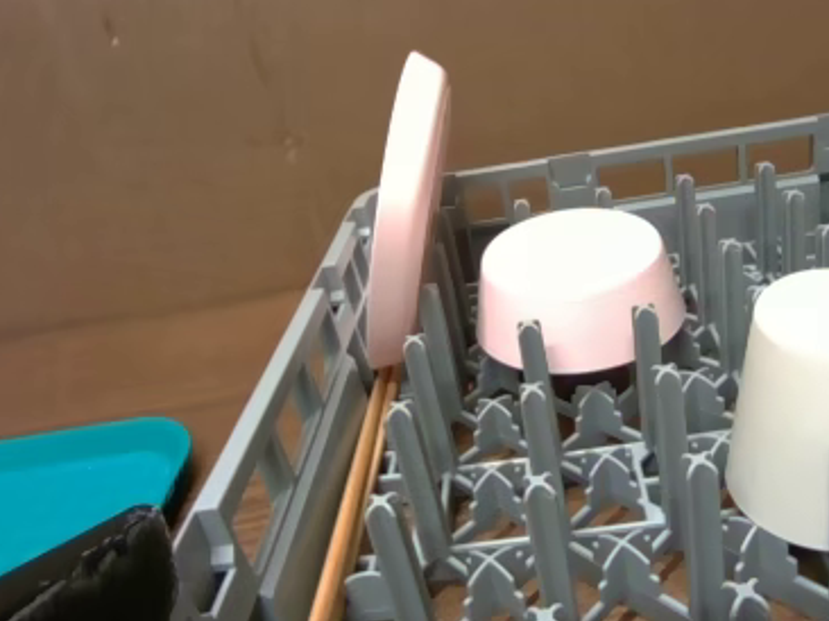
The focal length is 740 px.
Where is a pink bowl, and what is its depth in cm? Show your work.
Pixel: (576, 266)
Opposite edges: (481, 291), (678, 291)
Apparent size = 678 - 481 = 197 px
True size ≈ 10.4 cm
Distance from the camera = focal length · true size / apparent size = 740 · 10.4 / 197 = 39.1 cm
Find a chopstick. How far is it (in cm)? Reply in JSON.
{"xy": [325, 619], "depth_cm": 27.0}
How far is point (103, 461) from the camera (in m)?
0.441
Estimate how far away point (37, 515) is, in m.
0.404
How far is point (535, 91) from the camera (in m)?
0.575
